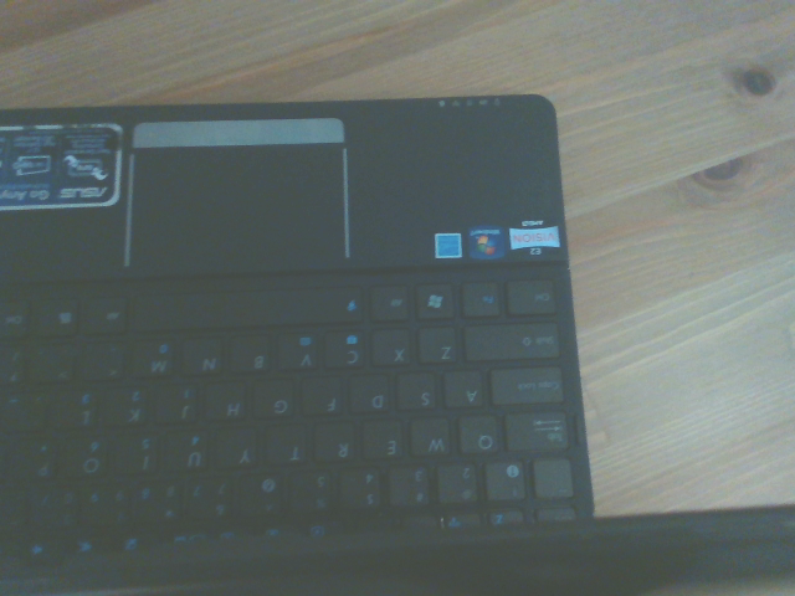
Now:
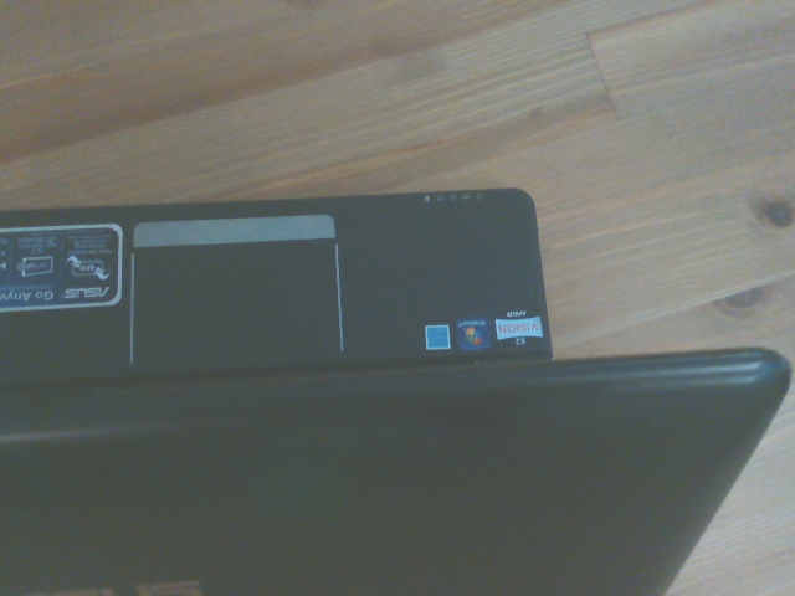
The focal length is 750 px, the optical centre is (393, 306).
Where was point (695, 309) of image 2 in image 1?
[672, 184]
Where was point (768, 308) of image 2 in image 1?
[749, 179]
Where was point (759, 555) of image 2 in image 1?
[750, 431]
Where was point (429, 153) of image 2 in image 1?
[387, 37]
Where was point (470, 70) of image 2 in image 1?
out of view
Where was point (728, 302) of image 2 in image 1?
[707, 175]
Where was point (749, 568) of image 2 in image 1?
[741, 444]
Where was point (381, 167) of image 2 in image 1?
[338, 54]
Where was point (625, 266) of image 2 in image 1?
[598, 143]
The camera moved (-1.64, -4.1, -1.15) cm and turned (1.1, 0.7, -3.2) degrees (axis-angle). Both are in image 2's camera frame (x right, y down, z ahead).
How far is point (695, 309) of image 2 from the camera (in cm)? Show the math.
In image 1: (672, 184)
Lens distortion: small
Without the rotation = (672, 184) rotated by (-1.1, -0.7, 3.2) degrees = (667, 215)
Shift in y = 215 - 309 = -94 px
Pixels from centre = 215 - 306 = -91 px
Depth = (focal length × move down - pixels from centre × move ahead) / shift = (750 × (-4.1) - (-91) × (-1.15)) / (-94) = (-3075 - 104.65) / (-94) = -3179.65 / (-94) = 33.8 cm
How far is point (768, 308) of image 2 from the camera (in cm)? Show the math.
In image 1: (749, 179)
Lens distortion: small
Without the rotation = (749, 179) rotated by (-1.1, -0.7, 3.2) degrees = (743, 214)
Shift in y = 214 - 308 = -94 px
Pixels from centre = 214 - 306 = -92 px
Depth = (focal length × move down - pixels from centre × move ahead) / shift = (750 × (-4.1) - (-92) × (-1.15)) / (-94) = (-3075 - 105.8) / (-94) = -3180.8 / (-94) = 33.8 cm
